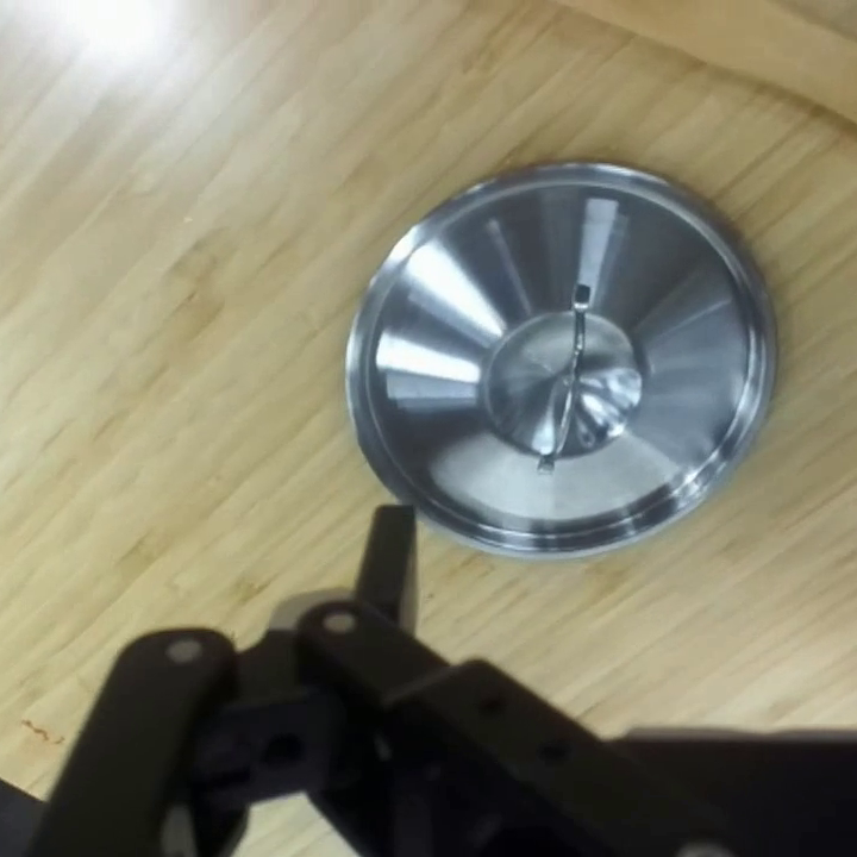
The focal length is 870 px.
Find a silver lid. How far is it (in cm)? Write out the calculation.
Position in the image: (498, 475)
Opposite edges: (452, 531), (675, 184)
Apparent span = √((675 − 452)² + (531 − 184)²) = 412 px
True span ≈ 11.8 cm
Depth = focal length × true span / apparent span = 870 × 11.8 / 412 = 24.9 cm
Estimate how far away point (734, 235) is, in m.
0.23
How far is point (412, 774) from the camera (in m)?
0.10
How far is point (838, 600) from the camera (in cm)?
29.9
